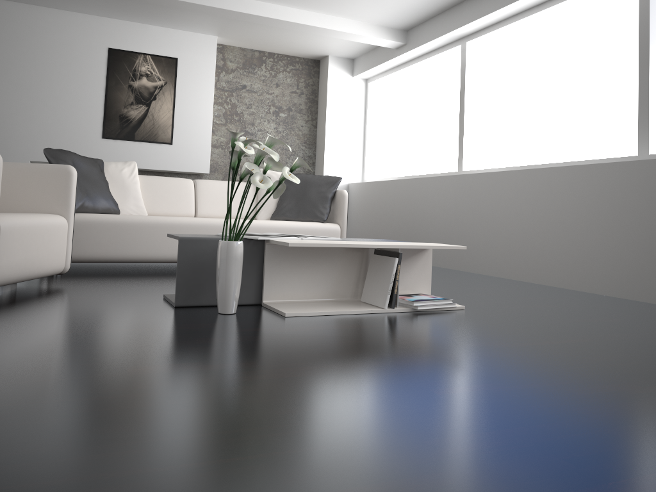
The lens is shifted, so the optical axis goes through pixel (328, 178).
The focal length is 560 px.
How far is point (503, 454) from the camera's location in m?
1.07

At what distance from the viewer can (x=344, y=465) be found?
99cm

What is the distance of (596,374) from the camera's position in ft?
5.53

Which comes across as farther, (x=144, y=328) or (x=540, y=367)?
(x=144, y=328)

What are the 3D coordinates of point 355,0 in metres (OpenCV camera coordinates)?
(0.27, -1.70, 5.39)

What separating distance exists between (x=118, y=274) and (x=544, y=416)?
3.01 meters

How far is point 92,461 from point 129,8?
563 cm

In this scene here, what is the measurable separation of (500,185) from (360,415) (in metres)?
3.71

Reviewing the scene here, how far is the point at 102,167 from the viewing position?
4.29 meters

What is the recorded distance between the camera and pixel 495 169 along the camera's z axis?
5036 mm

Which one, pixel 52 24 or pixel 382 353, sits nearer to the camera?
pixel 382 353

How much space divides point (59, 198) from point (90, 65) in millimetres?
3434

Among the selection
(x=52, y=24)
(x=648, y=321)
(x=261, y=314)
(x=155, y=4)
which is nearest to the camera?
(x=261, y=314)

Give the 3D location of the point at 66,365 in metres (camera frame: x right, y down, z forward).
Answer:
(-0.71, 0.51, 1.53)

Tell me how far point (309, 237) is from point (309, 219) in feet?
5.97

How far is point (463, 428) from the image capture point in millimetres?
1197

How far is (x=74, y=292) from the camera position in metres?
2.82

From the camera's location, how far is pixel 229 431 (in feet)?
3.69

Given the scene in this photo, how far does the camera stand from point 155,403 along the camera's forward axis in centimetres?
126

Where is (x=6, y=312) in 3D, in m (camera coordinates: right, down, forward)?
(-1.28, 0.53, 2.24)

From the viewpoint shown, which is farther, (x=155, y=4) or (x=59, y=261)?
(x=155, y=4)

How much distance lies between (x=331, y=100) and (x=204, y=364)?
586 centimetres

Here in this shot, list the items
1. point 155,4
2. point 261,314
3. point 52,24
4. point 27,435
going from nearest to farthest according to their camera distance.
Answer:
point 27,435
point 261,314
point 155,4
point 52,24
